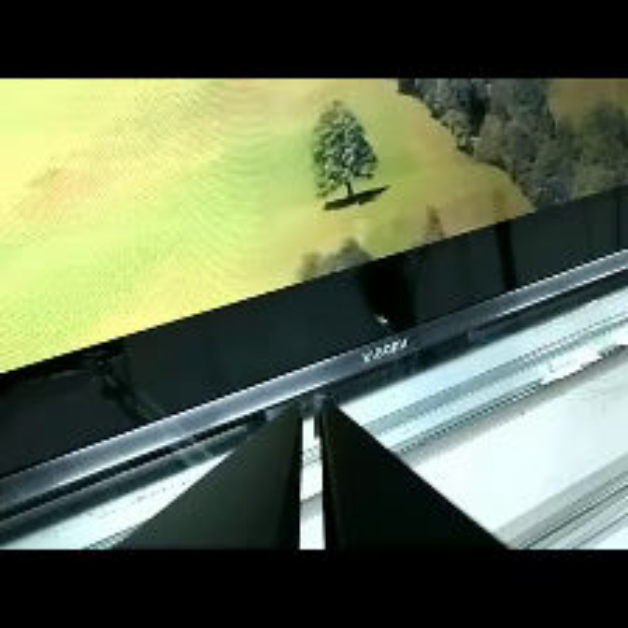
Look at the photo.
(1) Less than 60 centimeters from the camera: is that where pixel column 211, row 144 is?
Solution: Yes
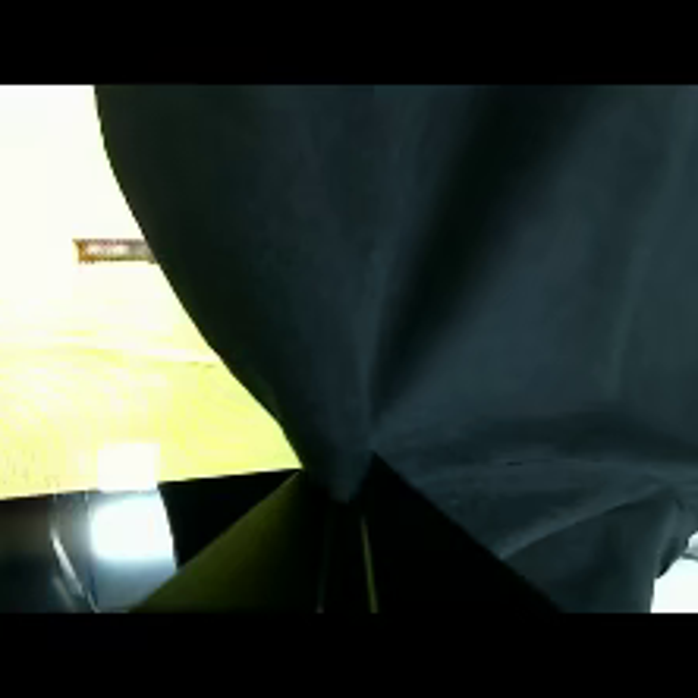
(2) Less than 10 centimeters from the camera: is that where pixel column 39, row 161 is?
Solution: No
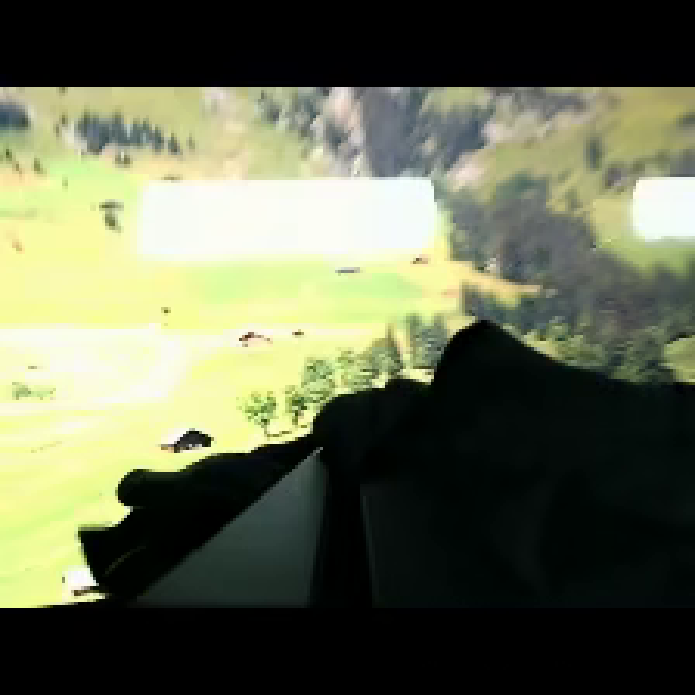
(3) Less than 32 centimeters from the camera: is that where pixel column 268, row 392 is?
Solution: No
